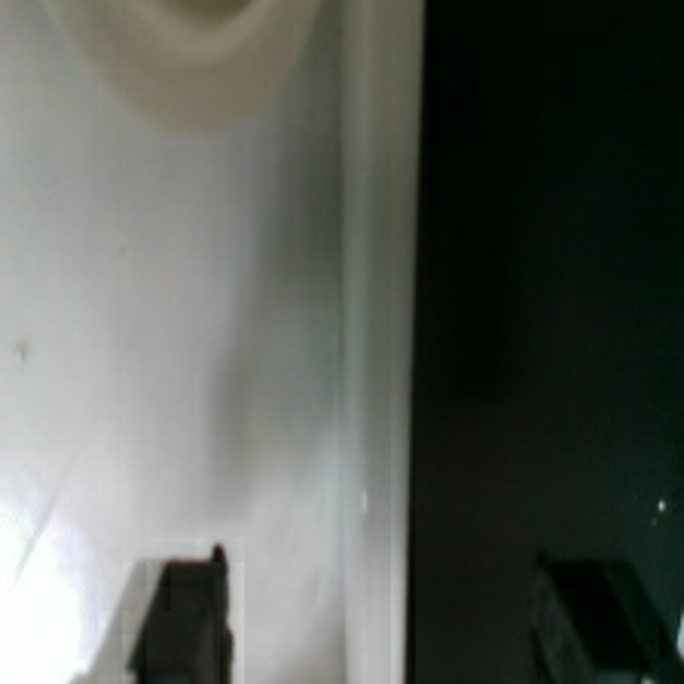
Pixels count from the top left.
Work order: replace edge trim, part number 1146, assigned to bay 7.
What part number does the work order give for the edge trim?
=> Part number 1146.
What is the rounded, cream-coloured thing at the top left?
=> It is a cream-coloured round or ring-shaped part with a darker centre, cut off by the top of the photo.
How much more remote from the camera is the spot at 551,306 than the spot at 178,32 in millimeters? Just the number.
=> 29
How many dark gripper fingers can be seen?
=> Two dark gripper fingers can be seen.
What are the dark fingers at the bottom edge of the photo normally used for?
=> They are normally used for gripping and holding objects.
